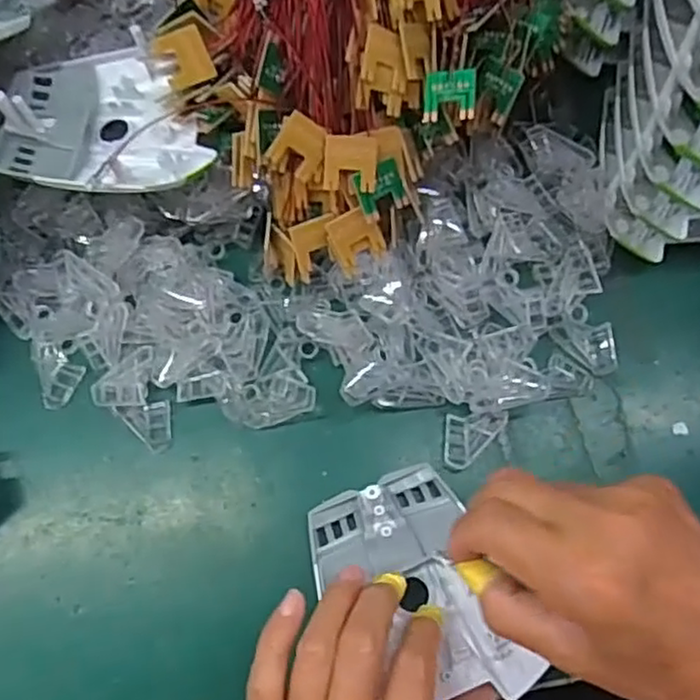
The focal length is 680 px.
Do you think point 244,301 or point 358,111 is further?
point 244,301

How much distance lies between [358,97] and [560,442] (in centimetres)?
20.2

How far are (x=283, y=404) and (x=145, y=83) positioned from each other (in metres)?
0.186

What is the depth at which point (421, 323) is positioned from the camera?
359mm

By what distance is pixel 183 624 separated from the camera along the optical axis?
1.071 feet

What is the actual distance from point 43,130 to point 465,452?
0.274 meters

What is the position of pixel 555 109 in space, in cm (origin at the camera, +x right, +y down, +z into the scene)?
(12.4, -14.5, 41.0)

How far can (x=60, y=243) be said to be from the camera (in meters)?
0.381

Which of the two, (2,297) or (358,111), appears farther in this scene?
(2,297)

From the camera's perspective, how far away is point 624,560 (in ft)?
0.742

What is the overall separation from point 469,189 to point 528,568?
21.5cm

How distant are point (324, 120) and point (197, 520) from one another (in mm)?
209

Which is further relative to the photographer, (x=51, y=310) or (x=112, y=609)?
(x=51, y=310)

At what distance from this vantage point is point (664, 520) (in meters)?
0.241

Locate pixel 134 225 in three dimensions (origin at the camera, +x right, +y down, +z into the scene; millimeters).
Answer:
(-115, -66, 362)

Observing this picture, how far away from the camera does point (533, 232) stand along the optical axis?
376 mm

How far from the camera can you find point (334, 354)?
0.365 metres

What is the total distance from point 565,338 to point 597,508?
5.62 inches

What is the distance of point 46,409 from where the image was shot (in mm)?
362

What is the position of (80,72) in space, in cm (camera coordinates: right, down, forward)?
(-14.5, -14.9, 36.7)

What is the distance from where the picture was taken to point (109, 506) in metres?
0.347
